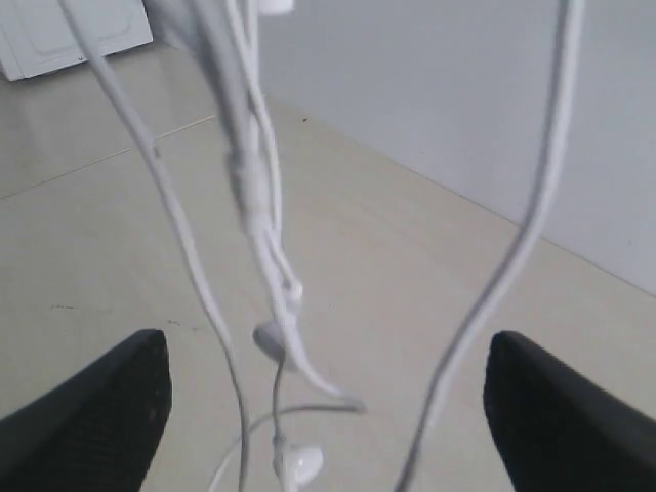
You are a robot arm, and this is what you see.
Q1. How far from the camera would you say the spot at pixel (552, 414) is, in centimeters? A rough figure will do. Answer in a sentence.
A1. The depth of the spot at pixel (552, 414) is 9 centimeters.

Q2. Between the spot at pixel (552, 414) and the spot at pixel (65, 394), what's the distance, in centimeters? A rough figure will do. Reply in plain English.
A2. Straight-line distance, the spot at pixel (552, 414) to the spot at pixel (65, 394): 8 centimeters.

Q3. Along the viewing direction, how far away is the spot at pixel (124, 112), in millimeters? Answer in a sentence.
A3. In camera coordinates, the spot at pixel (124, 112) has a depth of 858 millimeters.

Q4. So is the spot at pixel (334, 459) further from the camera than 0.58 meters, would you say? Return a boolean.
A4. False

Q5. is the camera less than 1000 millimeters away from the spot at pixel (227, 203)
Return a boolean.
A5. True

